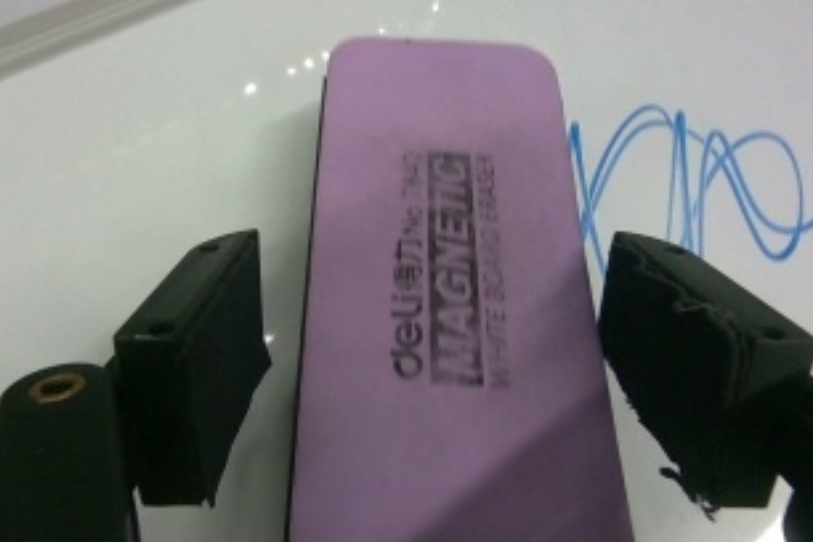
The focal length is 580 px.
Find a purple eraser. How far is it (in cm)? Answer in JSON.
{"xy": [460, 471], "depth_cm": 7.8}
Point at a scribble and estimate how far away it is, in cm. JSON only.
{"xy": [705, 163], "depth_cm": 15.4}
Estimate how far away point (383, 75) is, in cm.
10.9
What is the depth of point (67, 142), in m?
0.15
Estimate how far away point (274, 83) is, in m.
0.16
